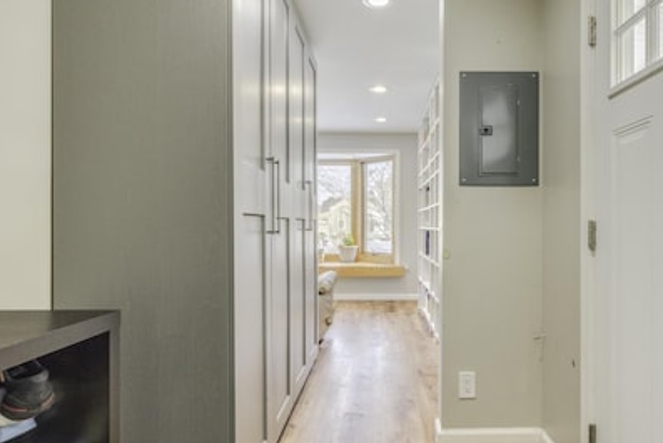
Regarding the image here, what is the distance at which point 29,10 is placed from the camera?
1.47 metres

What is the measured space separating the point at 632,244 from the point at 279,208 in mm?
1440

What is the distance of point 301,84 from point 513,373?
203 cm

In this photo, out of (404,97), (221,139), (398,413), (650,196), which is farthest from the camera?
(404,97)

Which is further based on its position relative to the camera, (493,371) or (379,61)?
(379,61)

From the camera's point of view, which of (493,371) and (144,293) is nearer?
(144,293)

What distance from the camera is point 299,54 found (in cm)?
290

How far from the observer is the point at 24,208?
143cm

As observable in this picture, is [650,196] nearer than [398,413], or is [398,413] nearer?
[650,196]

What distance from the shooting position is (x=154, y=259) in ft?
5.00

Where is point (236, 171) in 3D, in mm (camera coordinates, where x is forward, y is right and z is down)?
(1547, -291, -155)

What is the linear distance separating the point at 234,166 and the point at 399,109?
4.07 metres

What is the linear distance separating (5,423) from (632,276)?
1.62 metres

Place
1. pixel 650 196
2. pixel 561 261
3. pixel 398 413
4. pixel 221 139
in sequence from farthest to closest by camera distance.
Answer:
pixel 398 413, pixel 561 261, pixel 221 139, pixel 650 196

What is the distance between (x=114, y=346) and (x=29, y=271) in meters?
0.45

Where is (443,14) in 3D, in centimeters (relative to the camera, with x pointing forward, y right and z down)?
(215, 52, -94)

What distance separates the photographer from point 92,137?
1.56m

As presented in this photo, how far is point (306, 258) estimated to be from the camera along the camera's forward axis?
3051 millimetres

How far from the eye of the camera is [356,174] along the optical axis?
703 centimetres

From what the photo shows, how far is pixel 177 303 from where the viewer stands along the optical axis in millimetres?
1513

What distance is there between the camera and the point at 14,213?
4.57 feet

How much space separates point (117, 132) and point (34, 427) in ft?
2.76

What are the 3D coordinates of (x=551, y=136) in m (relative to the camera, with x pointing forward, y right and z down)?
(1.94, 0.94, -0.36)
